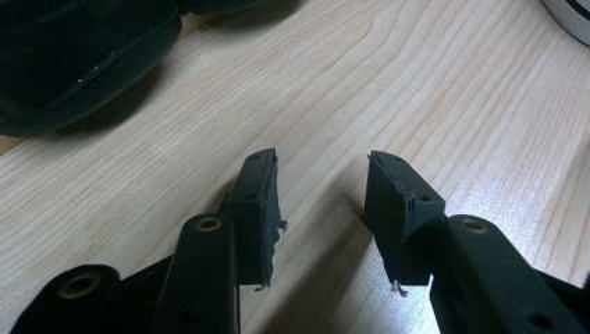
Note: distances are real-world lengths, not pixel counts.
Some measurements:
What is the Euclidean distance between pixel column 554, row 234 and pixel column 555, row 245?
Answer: 0.4 cm.
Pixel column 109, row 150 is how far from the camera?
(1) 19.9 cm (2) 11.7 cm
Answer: 2
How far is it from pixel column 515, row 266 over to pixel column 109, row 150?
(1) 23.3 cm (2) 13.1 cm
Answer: 2
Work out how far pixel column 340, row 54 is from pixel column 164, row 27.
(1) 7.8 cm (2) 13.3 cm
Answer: 1
